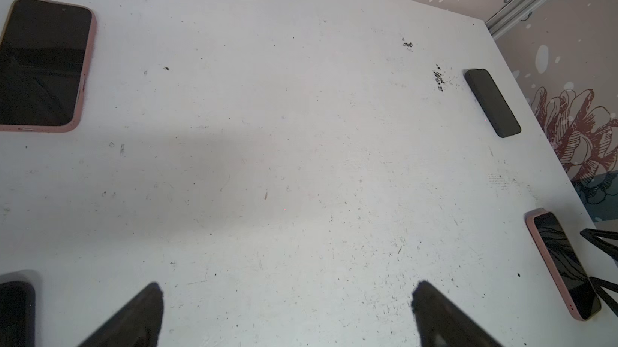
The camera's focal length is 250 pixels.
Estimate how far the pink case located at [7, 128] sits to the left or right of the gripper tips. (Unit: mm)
left by 253 millimeters
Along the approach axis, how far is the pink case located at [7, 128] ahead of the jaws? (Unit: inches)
about 6.2 inches
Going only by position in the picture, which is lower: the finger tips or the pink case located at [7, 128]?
the finger tips
